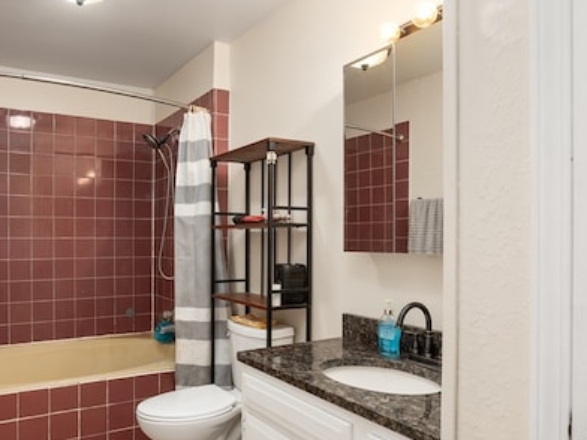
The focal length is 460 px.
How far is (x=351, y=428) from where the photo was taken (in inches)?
50.2

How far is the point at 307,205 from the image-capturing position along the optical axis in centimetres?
232

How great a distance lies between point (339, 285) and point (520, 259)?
148 centimetres

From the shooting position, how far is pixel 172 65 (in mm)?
3273

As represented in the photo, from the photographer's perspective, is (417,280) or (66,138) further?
(66,138)

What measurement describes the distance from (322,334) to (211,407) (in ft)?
2.08

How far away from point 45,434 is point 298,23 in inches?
100

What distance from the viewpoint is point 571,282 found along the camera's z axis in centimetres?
66

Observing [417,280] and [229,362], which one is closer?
[417,280]

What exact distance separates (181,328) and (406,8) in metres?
1.94

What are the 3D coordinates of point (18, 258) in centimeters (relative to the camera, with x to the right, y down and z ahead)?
(-201, 27, 309)

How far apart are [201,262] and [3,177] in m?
1.69

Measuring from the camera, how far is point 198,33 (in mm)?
2806

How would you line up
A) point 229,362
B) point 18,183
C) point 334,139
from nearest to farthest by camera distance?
1. point 334,139
2. point 229,362
3. point 18,183

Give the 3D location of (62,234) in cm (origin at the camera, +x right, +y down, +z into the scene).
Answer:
(-176, 10, 327)

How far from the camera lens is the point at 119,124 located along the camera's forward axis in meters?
3.58

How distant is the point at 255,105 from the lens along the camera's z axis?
2742mm

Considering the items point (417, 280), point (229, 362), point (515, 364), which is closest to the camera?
point (515, 364)

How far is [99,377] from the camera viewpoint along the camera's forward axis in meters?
2.44

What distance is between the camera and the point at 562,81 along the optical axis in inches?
26.6

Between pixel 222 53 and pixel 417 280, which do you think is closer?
pixel 417 280

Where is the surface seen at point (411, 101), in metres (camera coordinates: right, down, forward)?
(0.42, -0.43, 1.83)

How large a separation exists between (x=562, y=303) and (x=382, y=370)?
110 cm
